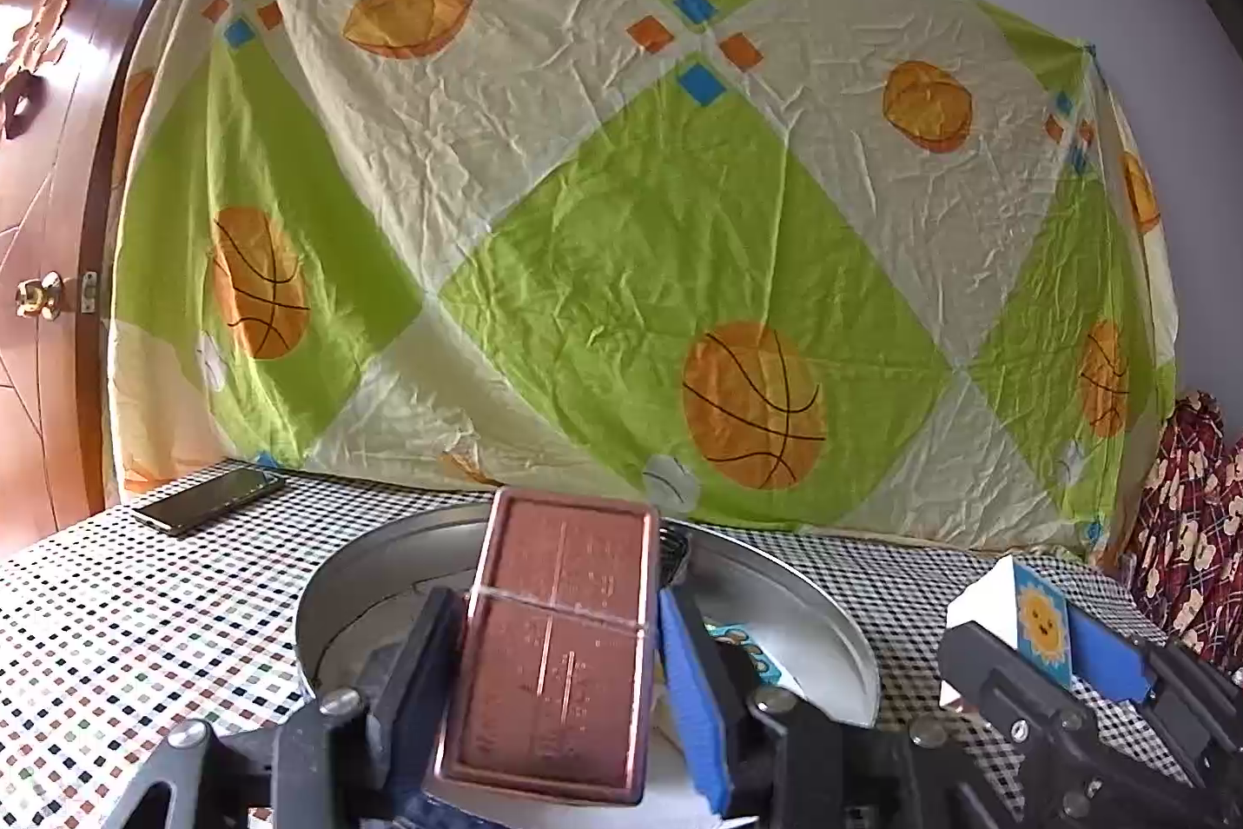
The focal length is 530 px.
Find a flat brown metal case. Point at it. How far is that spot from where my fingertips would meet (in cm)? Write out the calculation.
Where the fingertips would meet: pixel (556, 603), depth ~ 13.1 cm
Flat brown metal case: pixel (565, 567), depth ~ 12.3 cm
Forward = object depth - fingertip depth = 12.3 - 13.1 = -0.8 cm
Right of the fingertips ~ 0.2 cm
Down from the fingertips ~ -1.1 cm
Total distance = sqrt(forward**2 + right**2 + down**2) = sqrt((-0.8)**2 + 0.2**2 + (-1.1)**2) = 1.4 cm
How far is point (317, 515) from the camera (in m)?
0.451
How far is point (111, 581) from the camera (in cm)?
27.5
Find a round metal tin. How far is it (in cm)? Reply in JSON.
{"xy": [366, 575], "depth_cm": 28.6}
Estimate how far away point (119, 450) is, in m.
0.493
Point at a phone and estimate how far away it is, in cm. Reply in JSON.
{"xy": [214, 497], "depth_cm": 43.1}
